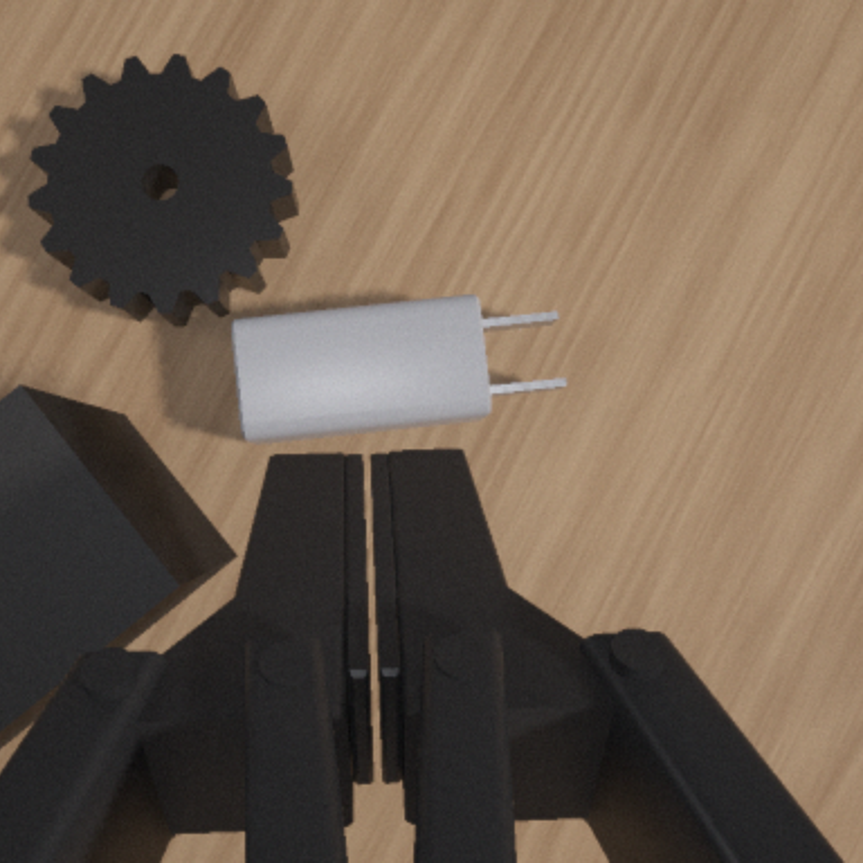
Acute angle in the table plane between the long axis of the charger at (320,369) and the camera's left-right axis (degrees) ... 6
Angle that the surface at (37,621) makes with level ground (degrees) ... 0
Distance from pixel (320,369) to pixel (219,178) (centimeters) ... 4
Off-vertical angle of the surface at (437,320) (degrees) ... 89
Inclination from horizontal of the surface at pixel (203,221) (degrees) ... 0
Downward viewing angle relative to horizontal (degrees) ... 85
